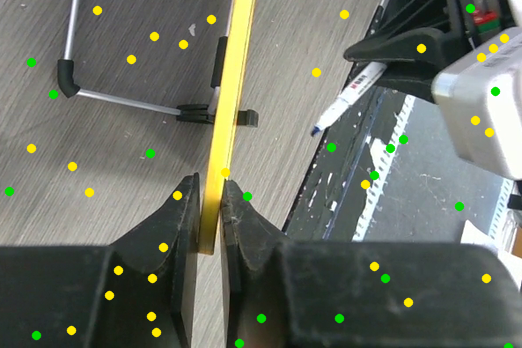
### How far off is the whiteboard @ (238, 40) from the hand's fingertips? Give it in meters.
0.058

